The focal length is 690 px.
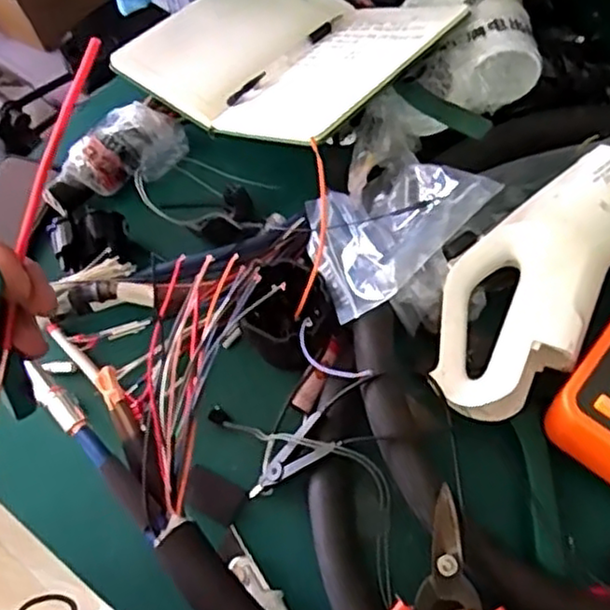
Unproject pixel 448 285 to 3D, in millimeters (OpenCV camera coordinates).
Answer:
(115, -15, 546)

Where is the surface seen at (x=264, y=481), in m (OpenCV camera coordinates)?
(-0.030, 0.135, 0.528)

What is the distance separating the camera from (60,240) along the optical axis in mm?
599

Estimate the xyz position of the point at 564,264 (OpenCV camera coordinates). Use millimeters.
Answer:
(188, -29, 492)

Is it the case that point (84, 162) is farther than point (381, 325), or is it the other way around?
point (84, 162)

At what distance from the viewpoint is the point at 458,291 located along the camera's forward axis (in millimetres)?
547

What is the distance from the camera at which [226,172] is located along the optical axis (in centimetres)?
65.6

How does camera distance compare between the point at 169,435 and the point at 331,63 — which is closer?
the point at 169,435

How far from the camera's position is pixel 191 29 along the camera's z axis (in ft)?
2.312

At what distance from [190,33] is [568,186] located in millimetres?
412

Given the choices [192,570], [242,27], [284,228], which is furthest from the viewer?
[242,27]

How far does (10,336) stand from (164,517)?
194 millimetres

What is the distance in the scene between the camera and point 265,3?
2.304 ft

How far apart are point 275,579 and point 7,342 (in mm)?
292

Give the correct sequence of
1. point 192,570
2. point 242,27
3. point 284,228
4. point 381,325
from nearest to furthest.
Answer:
1. point 192,570
2. point 381,325
3. point 284,228
4. point 242,27

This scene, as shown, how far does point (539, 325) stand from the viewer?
48.9 cm

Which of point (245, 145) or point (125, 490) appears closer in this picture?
point (125, 490)

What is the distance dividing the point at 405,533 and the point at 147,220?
1.174ft

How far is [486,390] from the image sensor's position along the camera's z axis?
0.495m

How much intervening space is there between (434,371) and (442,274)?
84 millimetres

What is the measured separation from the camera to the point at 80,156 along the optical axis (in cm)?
63.3

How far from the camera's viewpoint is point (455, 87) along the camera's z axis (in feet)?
1.989

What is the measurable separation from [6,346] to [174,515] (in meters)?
0.190
